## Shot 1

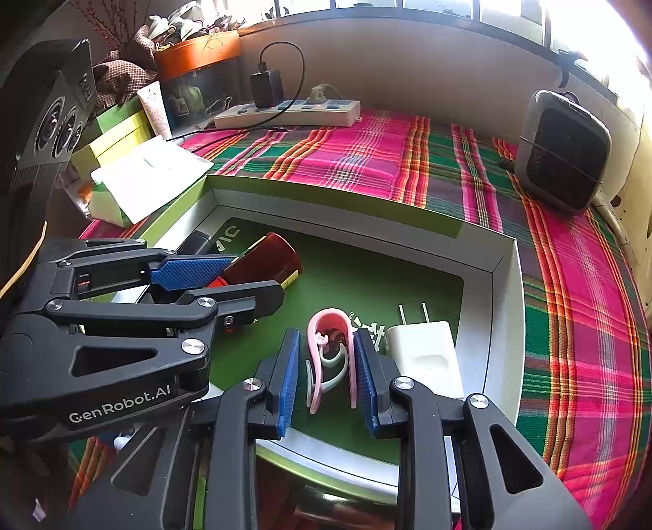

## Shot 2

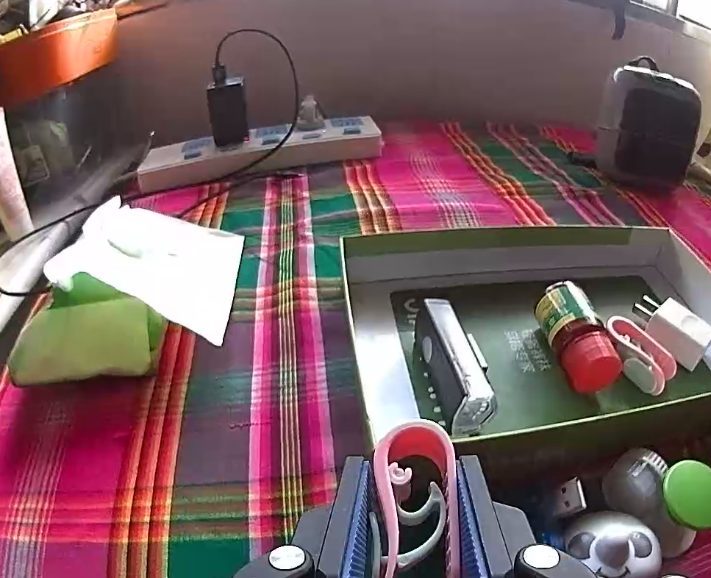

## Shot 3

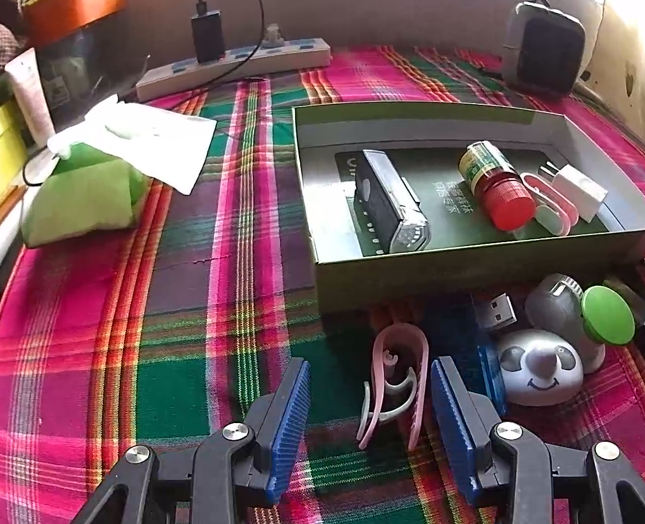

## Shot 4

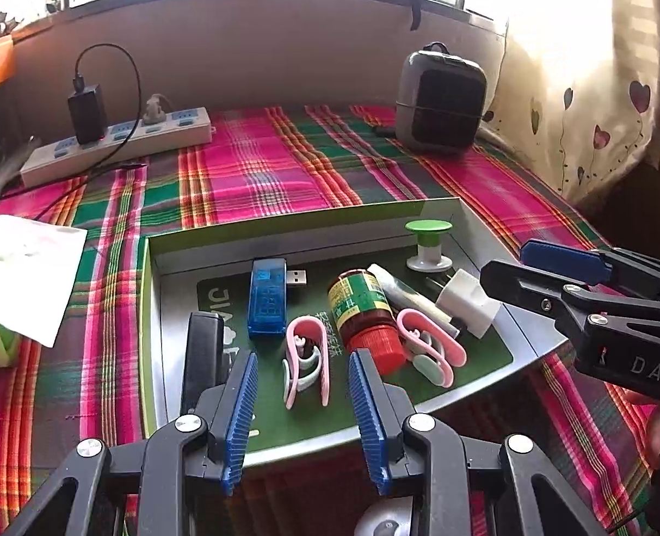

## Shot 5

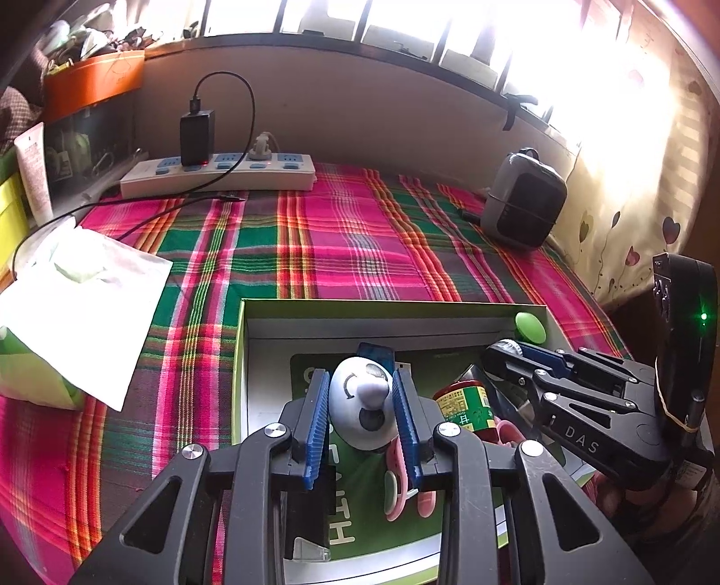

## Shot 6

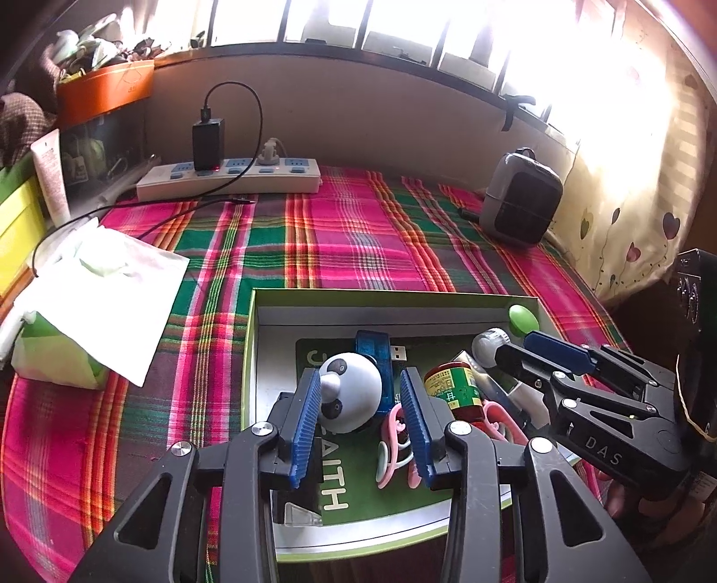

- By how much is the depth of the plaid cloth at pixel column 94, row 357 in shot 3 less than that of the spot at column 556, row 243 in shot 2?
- 5.4 in
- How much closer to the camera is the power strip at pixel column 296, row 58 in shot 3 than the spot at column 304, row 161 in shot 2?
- 3.0 in
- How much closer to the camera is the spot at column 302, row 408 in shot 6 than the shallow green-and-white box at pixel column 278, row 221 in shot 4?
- 5.1 in
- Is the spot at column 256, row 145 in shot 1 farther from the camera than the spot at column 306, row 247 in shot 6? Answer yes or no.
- yes
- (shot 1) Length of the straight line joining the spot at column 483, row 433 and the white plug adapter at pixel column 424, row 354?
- roughly 2.1 in
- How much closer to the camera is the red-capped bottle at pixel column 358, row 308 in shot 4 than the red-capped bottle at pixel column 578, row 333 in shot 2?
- 1.1 in
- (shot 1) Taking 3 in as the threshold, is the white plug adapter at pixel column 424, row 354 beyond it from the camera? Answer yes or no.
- yes
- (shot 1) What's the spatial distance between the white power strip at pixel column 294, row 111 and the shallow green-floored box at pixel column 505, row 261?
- roughly 13.8 in
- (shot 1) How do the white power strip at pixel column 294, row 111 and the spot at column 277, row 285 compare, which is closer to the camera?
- the spot at column 277, row 285
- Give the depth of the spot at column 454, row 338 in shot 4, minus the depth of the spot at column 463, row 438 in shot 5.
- 4.8 in
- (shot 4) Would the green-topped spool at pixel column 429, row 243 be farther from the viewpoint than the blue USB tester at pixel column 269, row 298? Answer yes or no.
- yes
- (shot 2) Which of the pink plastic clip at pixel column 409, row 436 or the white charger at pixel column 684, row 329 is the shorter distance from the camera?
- the pink plastic clip
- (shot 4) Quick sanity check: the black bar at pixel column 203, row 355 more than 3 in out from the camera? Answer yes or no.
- yes
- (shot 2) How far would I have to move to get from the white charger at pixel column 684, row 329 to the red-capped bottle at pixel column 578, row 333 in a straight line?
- roughly 3.2 in
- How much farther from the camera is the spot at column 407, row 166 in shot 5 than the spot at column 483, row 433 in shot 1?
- 16.2 in
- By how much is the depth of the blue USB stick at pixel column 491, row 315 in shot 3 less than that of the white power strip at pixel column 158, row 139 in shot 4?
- 8.4 in
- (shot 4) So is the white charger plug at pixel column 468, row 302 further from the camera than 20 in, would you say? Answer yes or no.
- no
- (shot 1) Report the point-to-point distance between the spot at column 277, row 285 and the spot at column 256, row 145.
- roughly 10.3 in
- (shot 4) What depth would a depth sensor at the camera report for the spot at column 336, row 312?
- roughly 7.3 in
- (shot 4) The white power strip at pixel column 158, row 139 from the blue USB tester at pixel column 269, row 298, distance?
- roughly 11.0 in
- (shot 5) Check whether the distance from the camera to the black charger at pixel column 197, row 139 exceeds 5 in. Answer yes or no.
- yes
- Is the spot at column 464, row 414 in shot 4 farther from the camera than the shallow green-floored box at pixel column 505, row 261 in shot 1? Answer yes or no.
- yes
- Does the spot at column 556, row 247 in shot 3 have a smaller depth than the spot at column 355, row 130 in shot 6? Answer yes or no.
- yes
